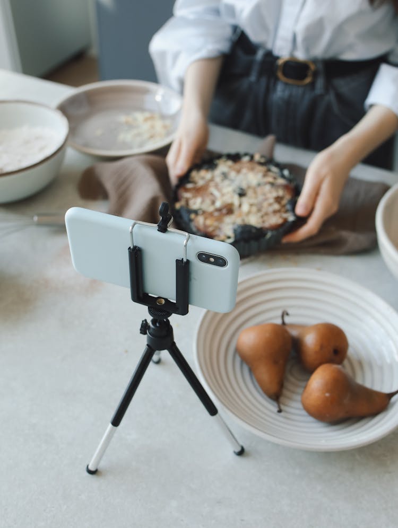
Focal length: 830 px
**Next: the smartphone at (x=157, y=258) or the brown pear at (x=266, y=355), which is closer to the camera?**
the smartphone

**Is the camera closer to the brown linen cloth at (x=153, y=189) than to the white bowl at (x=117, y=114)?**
yes

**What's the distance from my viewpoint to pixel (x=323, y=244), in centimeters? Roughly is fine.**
109 centimeters

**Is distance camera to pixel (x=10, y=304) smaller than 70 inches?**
yes

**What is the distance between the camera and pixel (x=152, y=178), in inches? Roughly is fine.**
44 inches

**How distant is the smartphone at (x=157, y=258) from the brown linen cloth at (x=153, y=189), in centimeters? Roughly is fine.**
39 centimeters

